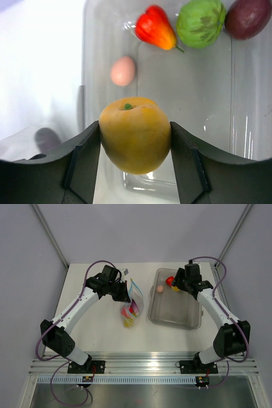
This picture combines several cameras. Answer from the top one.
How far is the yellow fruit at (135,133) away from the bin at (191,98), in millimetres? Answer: 222
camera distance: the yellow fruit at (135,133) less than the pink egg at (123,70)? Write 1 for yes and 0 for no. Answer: 1
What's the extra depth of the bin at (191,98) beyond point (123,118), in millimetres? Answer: 191
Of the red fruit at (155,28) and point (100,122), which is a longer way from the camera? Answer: red fruit at (155,28)
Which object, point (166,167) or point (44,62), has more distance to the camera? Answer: point (44,62)
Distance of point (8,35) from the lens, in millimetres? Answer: 468
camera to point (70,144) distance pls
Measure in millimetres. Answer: 94
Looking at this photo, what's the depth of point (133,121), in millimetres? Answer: 115
